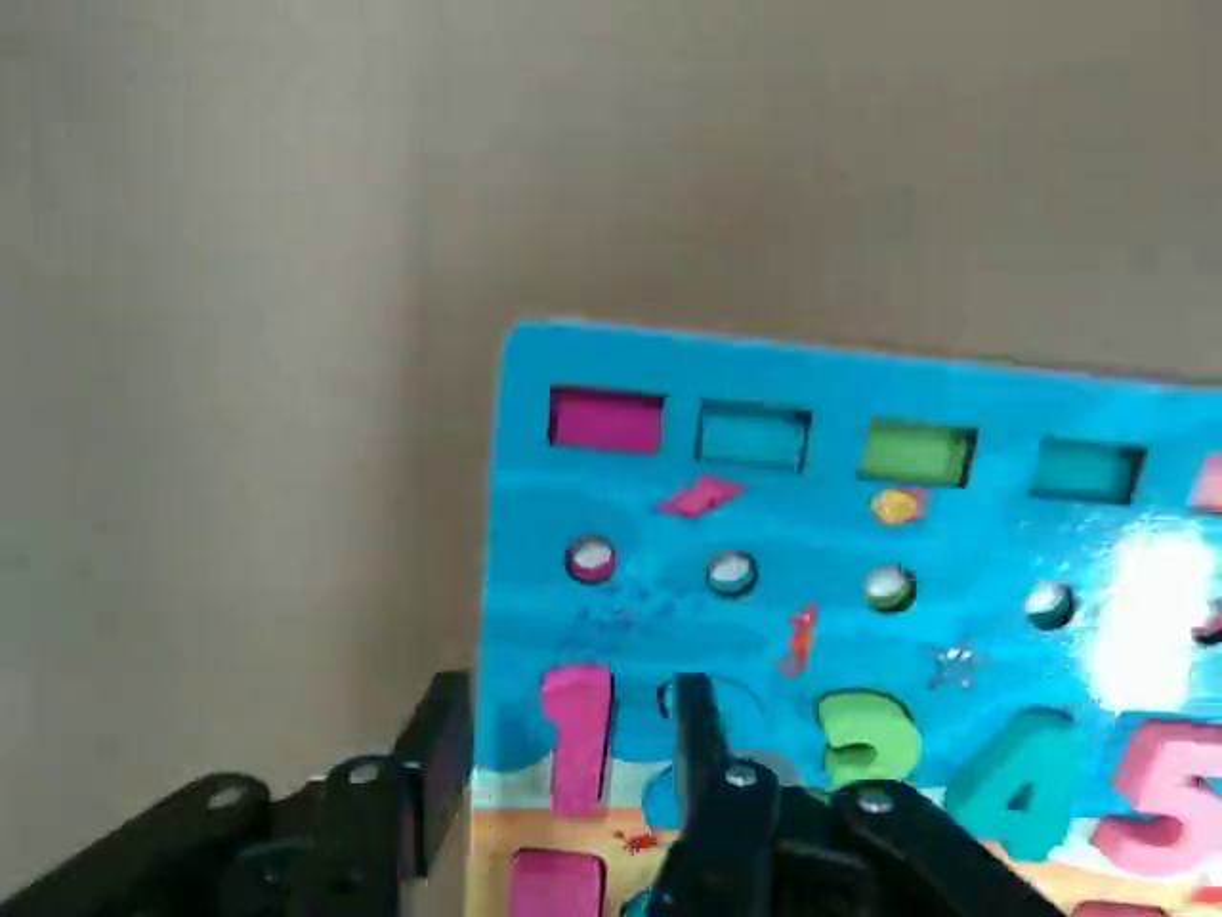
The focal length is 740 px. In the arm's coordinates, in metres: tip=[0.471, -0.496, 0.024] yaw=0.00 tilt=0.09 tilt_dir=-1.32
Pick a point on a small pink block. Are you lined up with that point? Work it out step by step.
Small pink block: at (554, 883)
Spot straight below the gripper: (579, 664)
Offset right in the picture ≈ -0.007 m
Offset up in the picture ≈ -0.059 m
Picture right, in the arm's axes = (cos(yaw), sin(yaw)) = (cos(0.00), sin(0.00)) = (1.000, 0.000)
Picture up, in the arm's axes = (-sin(yaw), cos(yaw)) = (0.000, 1.000)
Move = offset right * picture right + offset up * picture up = -0.007 * (1.000, 0.000) + (-0.059) * (0.000, 1.000) = (-0.007, -0.059) m
Goal = tip + move = (0.471, -0.496) + (-0.007, -0.059) = (0.464, -0.555) m
Length of the move = sqrt((-0.007)^2 + (-0.059)^2) = 0.059 m
Lined up (within 0.02 m)? 0.059 >= 0.02, so no
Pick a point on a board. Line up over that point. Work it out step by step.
Board: at (936, 574)
Spot straight below the gripper: (579, 664)
Offset right in the picture ≈ 0.083 m
Offset up in the picture ≈ 0.022 m
Picture right, in the arm's axes = (cos(yaw), sin(yaw)) = (cos(0.00), sin(0.00)) = (1.000, 0.000)
Picture up, in the arm's axes = (-sin(yaw), cos(yaw)) = (0.000, 1.000)
Move = offset right * picture right + offset up * picture up = 0.083 * (1.000, 0.000) + 0.022 * (0.000, 1.000) = (0.083, 0.022) m
Goal = tip + move = (0.471, -0.496) + (0.083, 0.022) = (0.554, -0.474) m
Length of the move = sqrt(0.083^2 + 0.022^2) = 0.086 m
Lined up to begin with (within 0.02 m)? 0.086 >= 0.02, so no
